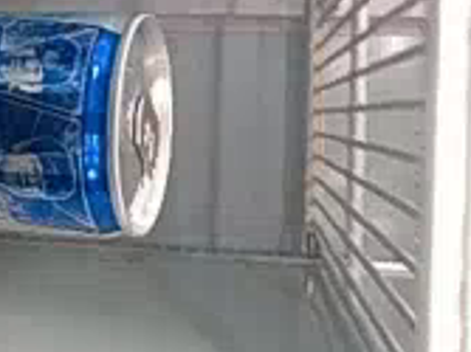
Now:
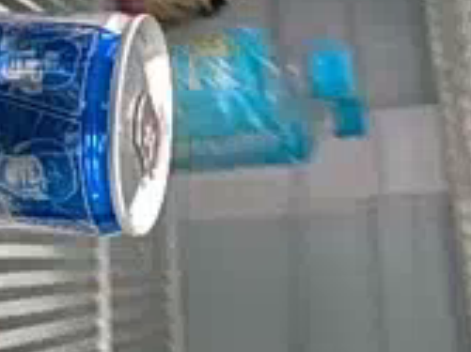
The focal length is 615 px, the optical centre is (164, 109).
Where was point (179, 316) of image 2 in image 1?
out of view
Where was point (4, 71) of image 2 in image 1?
moved
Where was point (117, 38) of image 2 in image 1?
moved
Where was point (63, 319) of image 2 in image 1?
out of view
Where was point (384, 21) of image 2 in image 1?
out of view
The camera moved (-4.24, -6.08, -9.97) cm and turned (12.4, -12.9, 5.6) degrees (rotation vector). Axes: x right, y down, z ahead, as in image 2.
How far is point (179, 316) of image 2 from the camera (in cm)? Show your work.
Match in image 1: out of view, so can't triangulate
Estimated depth ≈ 61.6 cm
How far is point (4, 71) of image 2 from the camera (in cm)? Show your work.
Match in image 1: it moved, so can't triangulate
Estimated depth ≈ 12.8 cm
